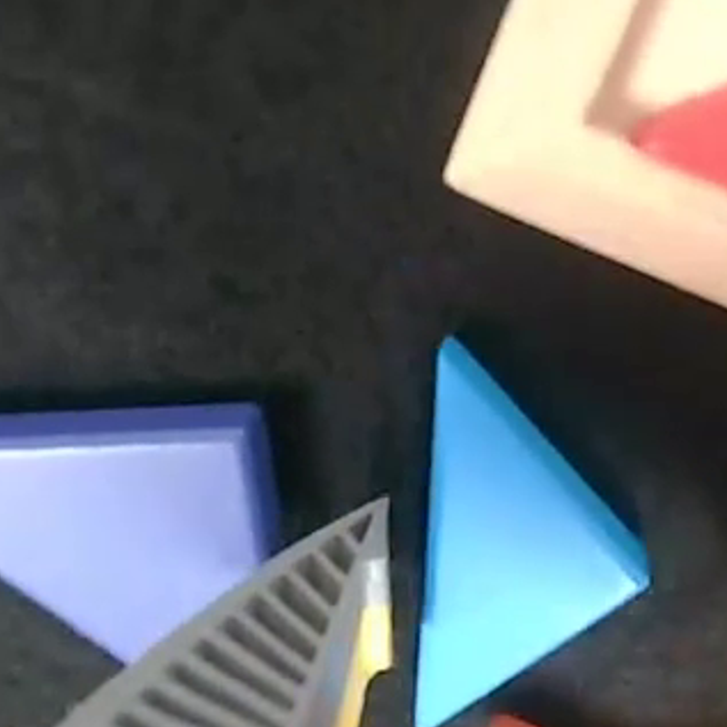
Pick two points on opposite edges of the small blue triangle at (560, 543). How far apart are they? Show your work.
Physical size ≈ 2.6 cm
Opposite edges: (424, 534), (646, 549)
Size in pixels = √((646 − 424)² + (549 − 534)²) = 223 px
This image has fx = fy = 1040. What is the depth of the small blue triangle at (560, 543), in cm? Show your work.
Depth = focal length × physical size ÷ size in pixels = 1040 × 2.6 ÷ 223 = 12.1 cm
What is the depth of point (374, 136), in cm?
10.4
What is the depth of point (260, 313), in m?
0.112
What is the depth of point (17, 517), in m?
0.118
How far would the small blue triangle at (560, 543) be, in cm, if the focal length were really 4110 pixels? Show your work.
Depth = focal length × physical size ÷ size in pixels = 4110 × 2.6 ÷ 223 = 47.9 cm
